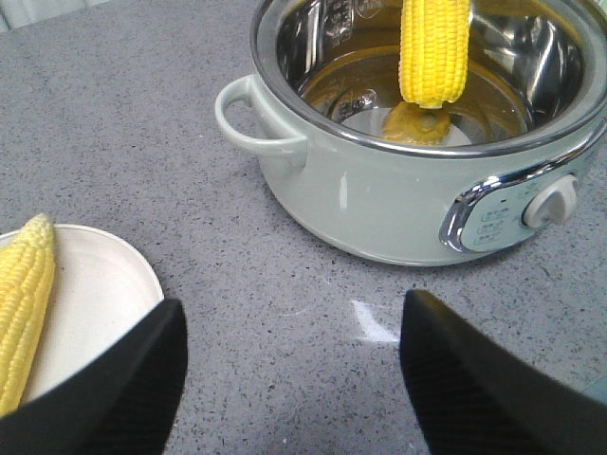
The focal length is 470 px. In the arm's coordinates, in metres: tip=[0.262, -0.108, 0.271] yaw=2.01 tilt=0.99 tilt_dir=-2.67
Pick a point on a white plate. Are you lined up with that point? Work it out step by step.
White plate: pixel (106, 286)
Spot straight below the gripper: (299, 452)
Offset right in the picture ≈ -0.141 m
Offset up in the picture ≈ 0.109 m
Picture right, in the arm's axes = (cos(yaw), sin(yaw)) = (cos(2.01), sin(2.01)) = (-0.425, 0.905)
Picture up, in the arm's axes = (-sin(yaw), cos(yaw)) = (-0.905, -0.425)
Move = offset right * picture right + offset up * picture up = -0.141 * (-0.425, 0.905) + 0.109 * (-0.905, -0.425) = (-0.039, -0.174) m
New position = tip + move = (0.262, -0.108) + (-0.039, -0.174) = (0.223, -0.282) m
Length of the move = sqrt((-0.039)^2 + (-0.174)^2) = 0.178 m
Lined up (within 0.02 m)? 0.178 >= 0.02, so no
